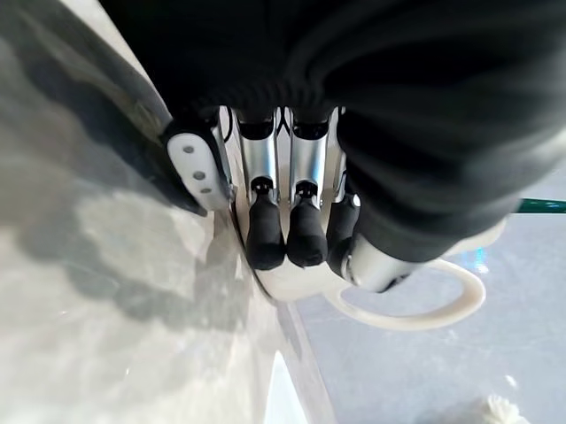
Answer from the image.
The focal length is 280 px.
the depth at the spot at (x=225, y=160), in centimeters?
11.1
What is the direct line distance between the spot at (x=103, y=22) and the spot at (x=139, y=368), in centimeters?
12.5
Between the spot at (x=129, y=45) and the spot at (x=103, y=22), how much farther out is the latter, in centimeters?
4.6
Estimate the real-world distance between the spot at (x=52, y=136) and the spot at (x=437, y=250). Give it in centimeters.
10.3
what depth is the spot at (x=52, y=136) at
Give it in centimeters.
7.1
